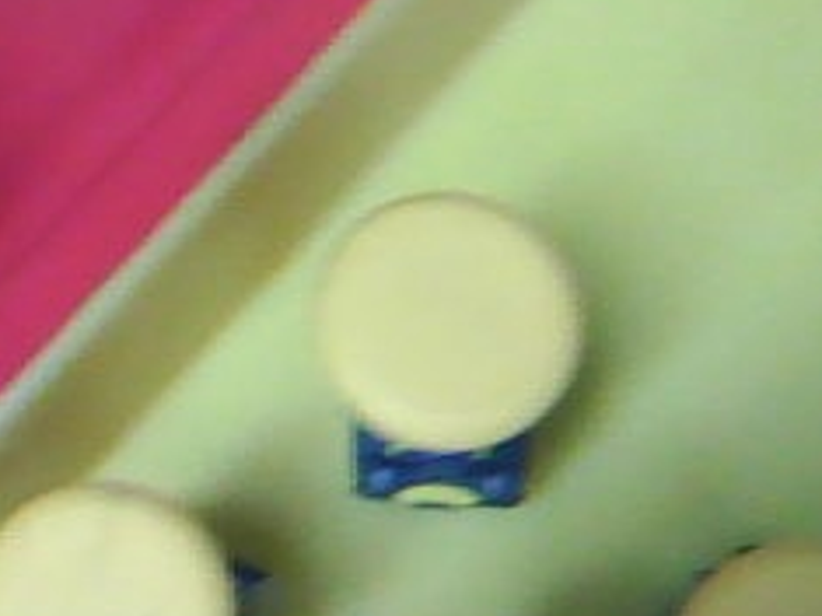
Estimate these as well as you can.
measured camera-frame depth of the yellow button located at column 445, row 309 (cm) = 24.7
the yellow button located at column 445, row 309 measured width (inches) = 1.4
